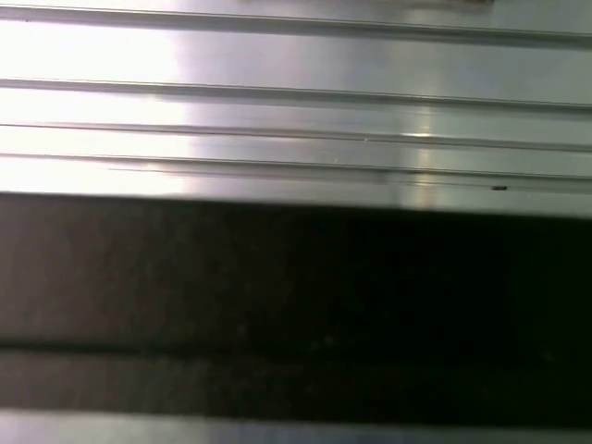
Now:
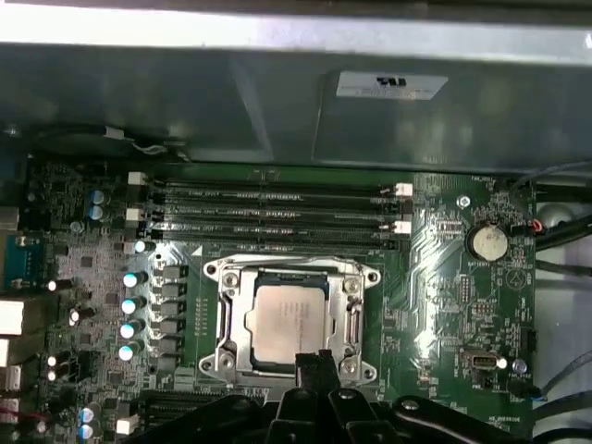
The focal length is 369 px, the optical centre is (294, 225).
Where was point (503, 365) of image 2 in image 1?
out of view
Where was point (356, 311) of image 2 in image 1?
out of view
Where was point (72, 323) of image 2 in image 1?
out of view
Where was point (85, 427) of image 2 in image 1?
out of view
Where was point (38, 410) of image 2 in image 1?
out of view
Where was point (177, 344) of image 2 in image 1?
out of view
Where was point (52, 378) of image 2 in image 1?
out of view
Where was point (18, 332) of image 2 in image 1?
out of view
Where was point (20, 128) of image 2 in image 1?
out of view
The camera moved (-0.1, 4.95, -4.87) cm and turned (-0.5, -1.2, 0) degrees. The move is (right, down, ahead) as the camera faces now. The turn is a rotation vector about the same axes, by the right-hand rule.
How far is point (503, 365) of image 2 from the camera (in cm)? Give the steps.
Match in image 1: out of view, so can't triangulate
Depth ≈ 19.9 cm
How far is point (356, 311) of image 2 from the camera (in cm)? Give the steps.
Match in image 1: out of view, so can't triangulate
Depth ≈ 20.7 cm
